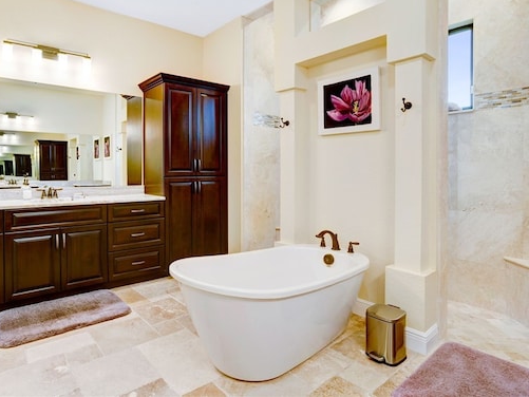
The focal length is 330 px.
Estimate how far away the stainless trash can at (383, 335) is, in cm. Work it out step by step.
Edge pixels: (386, 304), (386, 364)
Physical size ≈ 37.0 cm
Apparent size = 364 − 304 = 60 px
Depth = focal length × physical size / apparent size = 330 × 37.0 / 60 = 203.5 cm
